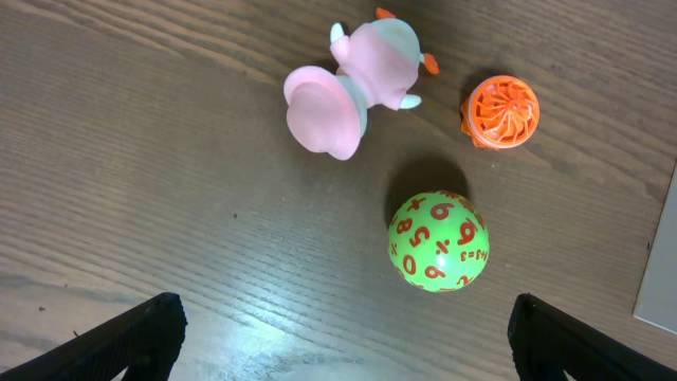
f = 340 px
**State the lateral offset of the green ball with respect to the gripper tips. (Unit: millimetres) Tell me briefly.**
Just about 58 mm right.

**Tell me the along-axis distance from the gripper's tips to the green ball. (Unit: millimetres) Tell me briefly.**
100 mm in the pointing direction.

